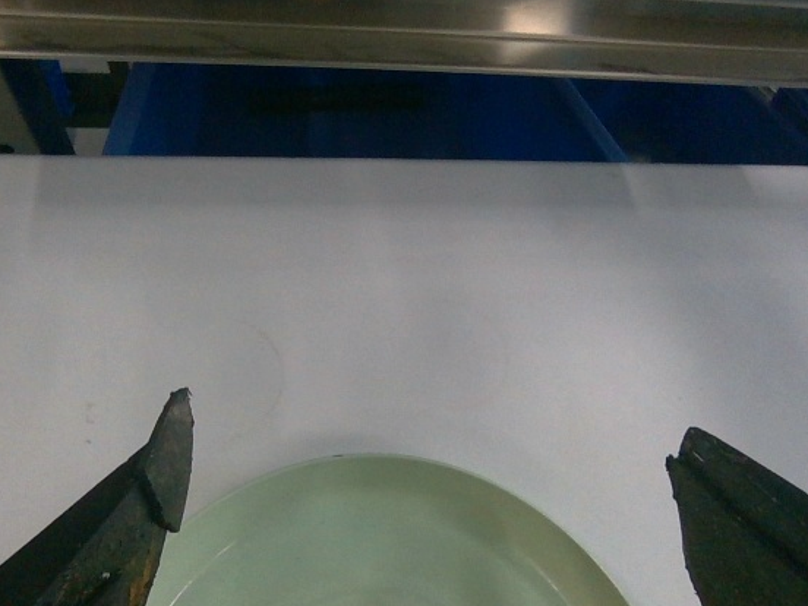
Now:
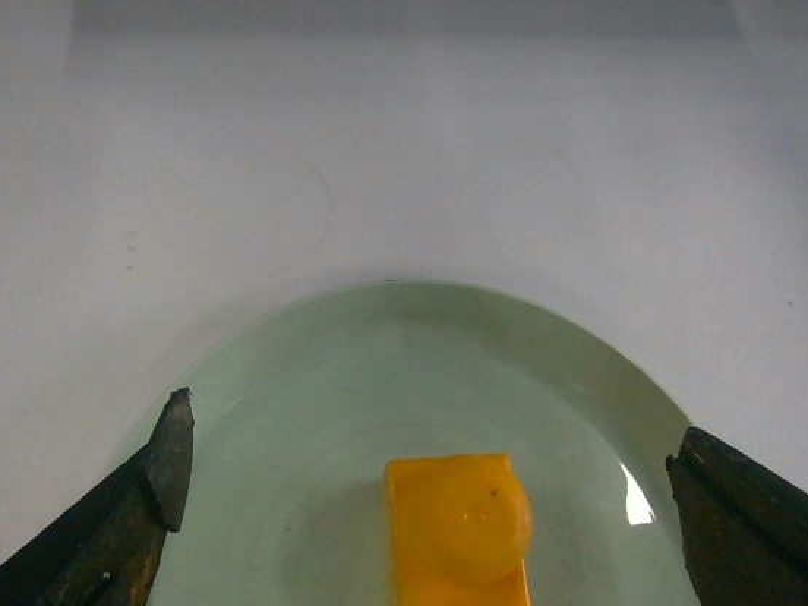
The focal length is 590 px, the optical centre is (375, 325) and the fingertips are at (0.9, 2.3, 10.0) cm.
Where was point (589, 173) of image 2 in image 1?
[513, 333]
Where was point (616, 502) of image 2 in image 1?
out of view
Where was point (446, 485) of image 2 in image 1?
out of view
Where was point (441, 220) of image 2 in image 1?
[384, 385]
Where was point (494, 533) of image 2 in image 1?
out of view
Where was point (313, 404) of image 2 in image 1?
[267, 580]
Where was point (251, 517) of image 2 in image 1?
out of view
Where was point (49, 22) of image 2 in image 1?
[13, 192]
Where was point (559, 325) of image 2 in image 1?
[496, 497]
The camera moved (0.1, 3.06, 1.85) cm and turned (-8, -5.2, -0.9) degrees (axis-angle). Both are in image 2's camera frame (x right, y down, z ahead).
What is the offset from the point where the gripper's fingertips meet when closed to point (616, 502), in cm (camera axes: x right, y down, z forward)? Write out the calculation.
Match in image 1: out of view, so can't triangulate
Estimated depth: about 17.8 cm
Right of the camera = (x - centre x) * depth / focal length = (616 - 375) * 17.8 / 590 = 7.3 cm
Down from the camera = (y - centre y) * depth / focal length = (502 - 325) * 17.8 / 590 = 5.3 cm
Offset = (right, down, depth) - fingertips = (7.3, 5.3, 17.8) - (0.9, 2.3, 10.0) = (6.4, 3.0, 7.8) cm
Between the fingers? no
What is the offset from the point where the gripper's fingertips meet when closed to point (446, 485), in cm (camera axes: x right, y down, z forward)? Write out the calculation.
Match in image 1: out of view, so can't triangulate
Estimated depth: about 12.3 cm
Right of the camera = (x - centre x) * depth / focal length = (446 - 375) * 12.3 / 590 = 1.5 cm
Down from the camera = (y - centre y) * depth / focal length = (485 - 325) * 12.3 / 590 = 3.3 cm
Offset = (right, down, depth) - fingertips = (1.5, 3.3, 12.3) - (0.9, 2.3, 10.0) = (0.6, 1.0, 2.3) cm
Between the fingers? no
